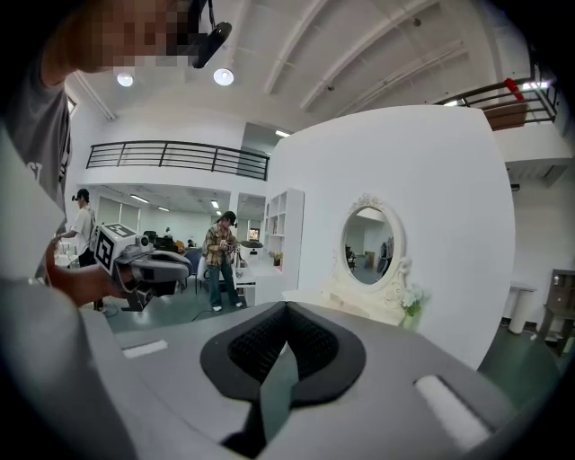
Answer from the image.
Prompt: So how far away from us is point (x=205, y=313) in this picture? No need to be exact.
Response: ~172 cm

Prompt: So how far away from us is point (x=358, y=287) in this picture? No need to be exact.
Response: ~93 cm

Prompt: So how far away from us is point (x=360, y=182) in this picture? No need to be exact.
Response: ~101 cm

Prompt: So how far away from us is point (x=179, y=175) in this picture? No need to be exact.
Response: ~285 cm

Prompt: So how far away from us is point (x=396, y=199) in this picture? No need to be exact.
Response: ~74 cm

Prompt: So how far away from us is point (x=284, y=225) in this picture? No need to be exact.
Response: ~181 cm

